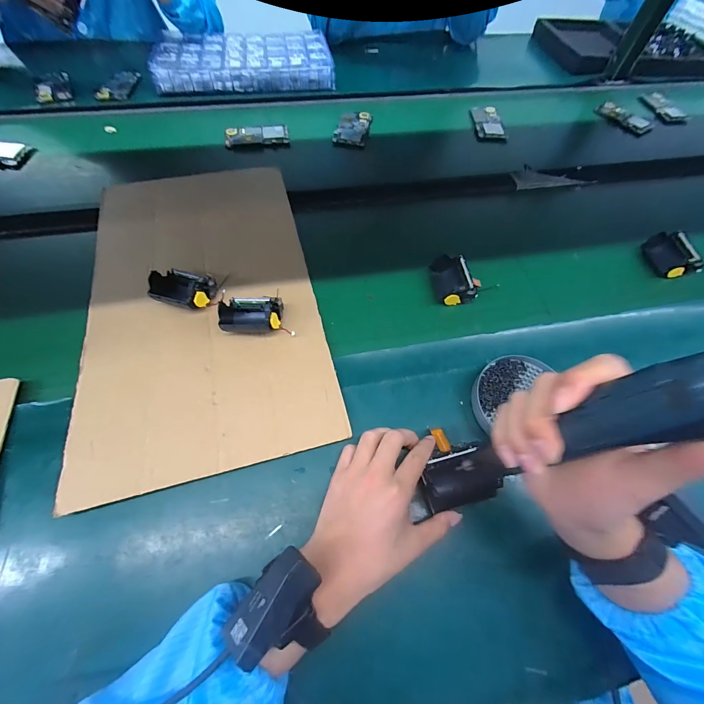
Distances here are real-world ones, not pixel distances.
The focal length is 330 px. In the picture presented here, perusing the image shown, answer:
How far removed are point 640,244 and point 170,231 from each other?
29.99 inches

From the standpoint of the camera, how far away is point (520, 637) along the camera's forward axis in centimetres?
29.5

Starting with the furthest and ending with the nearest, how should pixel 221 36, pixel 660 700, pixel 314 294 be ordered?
pixel 221 36
pixel 314 294
pixel 660 700

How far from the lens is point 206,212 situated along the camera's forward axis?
0.54m

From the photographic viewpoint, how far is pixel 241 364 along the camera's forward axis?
406 mm

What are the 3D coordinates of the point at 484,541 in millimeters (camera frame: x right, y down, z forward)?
(133, 189, 326)

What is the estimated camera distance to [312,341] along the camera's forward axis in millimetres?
425

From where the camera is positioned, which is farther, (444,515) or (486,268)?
(486,268)

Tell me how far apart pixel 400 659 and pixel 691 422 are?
319mm

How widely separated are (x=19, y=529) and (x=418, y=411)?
0.42m

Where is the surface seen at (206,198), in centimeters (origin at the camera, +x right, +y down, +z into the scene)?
(-24.5, -25.9, 55.1)

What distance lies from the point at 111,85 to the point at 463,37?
0.92 m

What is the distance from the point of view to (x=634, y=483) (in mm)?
182

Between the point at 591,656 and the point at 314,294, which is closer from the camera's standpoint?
the point at 591,656

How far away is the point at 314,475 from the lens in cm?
35.1

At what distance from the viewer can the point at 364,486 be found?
303mm

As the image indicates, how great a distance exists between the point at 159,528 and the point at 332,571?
18.4 cm

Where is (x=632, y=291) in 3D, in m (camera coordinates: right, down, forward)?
(0.438, -0.095, 0.509)

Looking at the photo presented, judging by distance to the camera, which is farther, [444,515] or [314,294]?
[314,294]

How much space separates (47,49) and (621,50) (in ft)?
4.51

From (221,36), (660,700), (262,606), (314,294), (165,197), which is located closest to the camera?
(262,606)

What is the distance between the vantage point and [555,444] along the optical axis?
7.93 inches

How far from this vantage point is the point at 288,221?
0.54 meters
